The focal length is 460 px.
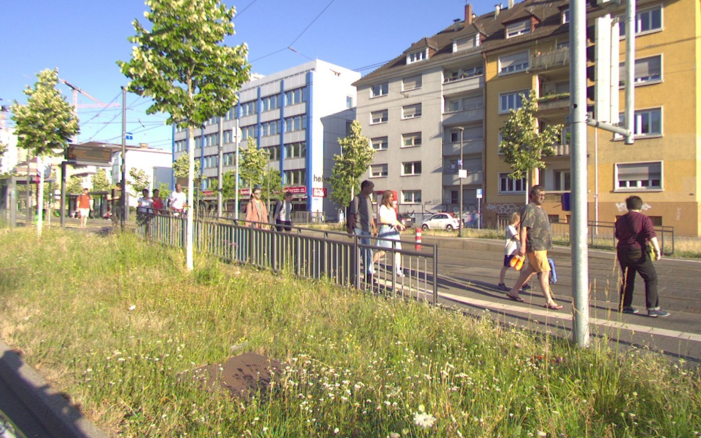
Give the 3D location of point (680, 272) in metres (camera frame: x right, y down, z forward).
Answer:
(7.56, 1.18, 10.29)

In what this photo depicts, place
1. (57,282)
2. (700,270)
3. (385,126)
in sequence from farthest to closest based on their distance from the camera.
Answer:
(385,126), (700,270), (57,282)

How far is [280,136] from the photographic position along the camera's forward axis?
58.3 meters

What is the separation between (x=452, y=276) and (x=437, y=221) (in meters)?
27.3

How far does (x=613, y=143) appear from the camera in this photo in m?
29.8

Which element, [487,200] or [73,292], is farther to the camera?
[487,200]

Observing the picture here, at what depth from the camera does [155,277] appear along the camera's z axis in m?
8.22

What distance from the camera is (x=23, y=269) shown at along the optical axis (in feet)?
31.2

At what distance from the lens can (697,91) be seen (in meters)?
26.9

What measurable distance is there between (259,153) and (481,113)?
1956cm

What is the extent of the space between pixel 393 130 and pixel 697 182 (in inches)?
1020

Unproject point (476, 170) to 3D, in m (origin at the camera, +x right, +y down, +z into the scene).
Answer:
(11.44, -4.26, 40.97)

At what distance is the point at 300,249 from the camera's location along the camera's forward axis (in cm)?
790

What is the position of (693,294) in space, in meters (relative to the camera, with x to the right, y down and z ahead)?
(5.71, 1.21, 7.51)

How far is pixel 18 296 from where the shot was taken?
684 cm

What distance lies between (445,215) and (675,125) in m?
16.1

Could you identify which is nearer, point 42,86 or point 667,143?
point 42,86

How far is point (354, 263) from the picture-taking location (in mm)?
7001

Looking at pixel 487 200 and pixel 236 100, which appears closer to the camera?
pixel 236 100

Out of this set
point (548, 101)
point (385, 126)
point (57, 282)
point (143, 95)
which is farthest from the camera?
point (385, 126)

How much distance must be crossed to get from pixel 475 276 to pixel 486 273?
55 centimetres

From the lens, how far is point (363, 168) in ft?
83.7

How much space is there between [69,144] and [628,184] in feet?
103
